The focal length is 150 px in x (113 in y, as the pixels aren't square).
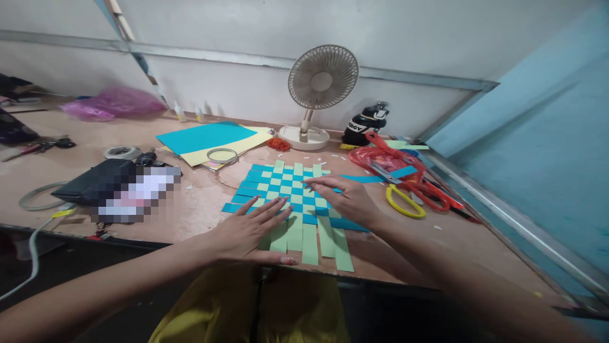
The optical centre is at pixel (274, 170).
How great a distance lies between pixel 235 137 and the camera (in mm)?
525

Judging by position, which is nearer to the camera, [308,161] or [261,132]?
[308,161]

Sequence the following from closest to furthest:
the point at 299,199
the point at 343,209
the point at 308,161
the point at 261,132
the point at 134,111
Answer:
the point at 343,209 → the point at 299,199 → the point at 308,161 → the point at 261,132 → the point at 134,111

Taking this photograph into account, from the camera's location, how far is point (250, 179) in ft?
1.272

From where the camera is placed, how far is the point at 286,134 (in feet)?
1.750

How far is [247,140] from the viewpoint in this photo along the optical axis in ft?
1.688

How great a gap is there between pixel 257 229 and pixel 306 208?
13.3 cm

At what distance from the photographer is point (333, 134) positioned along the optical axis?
62.2 cm

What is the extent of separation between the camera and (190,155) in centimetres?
42.6

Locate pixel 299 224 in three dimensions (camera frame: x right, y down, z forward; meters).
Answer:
(0.049, 0.140, 0.292)

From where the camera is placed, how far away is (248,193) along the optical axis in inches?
13.73

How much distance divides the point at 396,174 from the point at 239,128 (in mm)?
569

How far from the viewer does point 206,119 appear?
0.671 meters

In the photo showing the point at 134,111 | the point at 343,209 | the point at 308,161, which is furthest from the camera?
the point at 134,111

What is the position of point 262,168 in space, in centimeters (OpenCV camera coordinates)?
(-3.3, -0.7, 42.5)

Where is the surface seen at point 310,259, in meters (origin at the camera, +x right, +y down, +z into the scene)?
(0.060, 0.194, 0.245)

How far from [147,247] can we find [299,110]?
671 millimetres

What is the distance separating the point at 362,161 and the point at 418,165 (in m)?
0.145

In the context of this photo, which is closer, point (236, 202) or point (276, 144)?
point (236, 202)

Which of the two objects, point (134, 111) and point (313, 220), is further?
point (134, 111)

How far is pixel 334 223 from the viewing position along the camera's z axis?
30.1 centimetres

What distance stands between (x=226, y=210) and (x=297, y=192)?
0.558ft

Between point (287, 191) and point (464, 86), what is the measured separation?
67.5 cm
